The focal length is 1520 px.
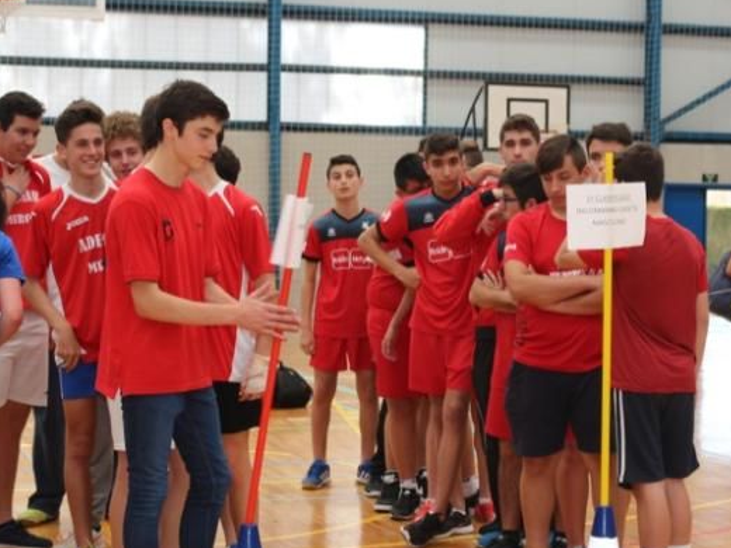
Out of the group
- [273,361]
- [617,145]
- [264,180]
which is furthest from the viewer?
[264,180]

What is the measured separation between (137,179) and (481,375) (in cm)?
230

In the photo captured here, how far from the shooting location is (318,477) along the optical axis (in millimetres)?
8345

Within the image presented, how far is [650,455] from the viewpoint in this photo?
17.5 feet

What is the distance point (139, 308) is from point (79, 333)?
4.11 ft

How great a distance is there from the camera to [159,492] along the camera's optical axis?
483cm

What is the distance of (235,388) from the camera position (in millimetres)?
5652

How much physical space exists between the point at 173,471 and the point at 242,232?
0.86 metres

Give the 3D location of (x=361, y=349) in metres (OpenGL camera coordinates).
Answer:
(-0.02, -0.40, -8.14)

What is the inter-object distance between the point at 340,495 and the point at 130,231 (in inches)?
148

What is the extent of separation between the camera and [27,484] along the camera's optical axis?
859cm

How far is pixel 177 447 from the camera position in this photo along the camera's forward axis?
4976 mm

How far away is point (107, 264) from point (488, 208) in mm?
2280

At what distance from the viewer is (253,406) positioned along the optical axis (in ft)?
18.9

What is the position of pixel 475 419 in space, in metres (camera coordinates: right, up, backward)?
(0.51, -0.68, -7.02)

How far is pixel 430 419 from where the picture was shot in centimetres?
696

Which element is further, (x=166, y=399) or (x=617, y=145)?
(x=617, y=145)

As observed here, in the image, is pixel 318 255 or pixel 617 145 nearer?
pixel 617 145

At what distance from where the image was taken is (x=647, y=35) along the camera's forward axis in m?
21.9

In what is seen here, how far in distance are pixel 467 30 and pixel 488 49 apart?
40 cm

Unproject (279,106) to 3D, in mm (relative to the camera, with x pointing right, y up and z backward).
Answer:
(-1151, 2238, -20438)

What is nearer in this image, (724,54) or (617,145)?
(617,145)

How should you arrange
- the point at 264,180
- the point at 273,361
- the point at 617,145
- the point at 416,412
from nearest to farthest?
1. the point at 273,361
2. the point at 617,145
3. the point at 416,412
4. the point at 264,180
